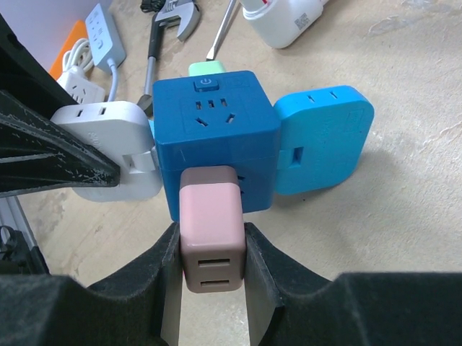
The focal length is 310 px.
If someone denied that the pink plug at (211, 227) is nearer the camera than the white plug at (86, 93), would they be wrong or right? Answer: wrong
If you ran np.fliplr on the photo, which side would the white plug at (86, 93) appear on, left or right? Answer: right
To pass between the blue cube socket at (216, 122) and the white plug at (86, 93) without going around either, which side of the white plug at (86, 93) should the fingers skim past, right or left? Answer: right
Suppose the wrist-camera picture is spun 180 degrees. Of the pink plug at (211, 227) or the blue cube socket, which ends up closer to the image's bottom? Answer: the blue cube socket
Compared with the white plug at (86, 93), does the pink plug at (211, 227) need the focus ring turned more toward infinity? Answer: no
